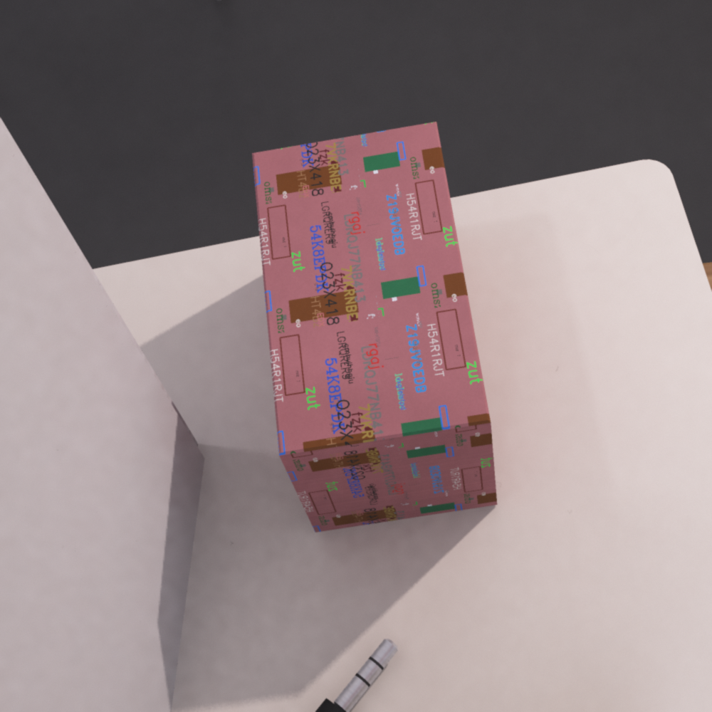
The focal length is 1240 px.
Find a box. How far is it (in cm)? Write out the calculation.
Location: (371, 330)
Edge pixels: (335, 139), (398, 519)
Size in pixels = sqrt((398 - 335)^2 + (519 - 139)^2) = 385 px
True size ≈ 14.4 cm
Depth = focal length * true size / size in pixels = 1240 * 14.4 / 385 = 46.4 cm
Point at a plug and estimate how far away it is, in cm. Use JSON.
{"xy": [362, 679], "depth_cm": 43.7}
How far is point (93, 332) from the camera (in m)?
0.37
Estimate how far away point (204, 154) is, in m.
1.71
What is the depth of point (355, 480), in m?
0.43
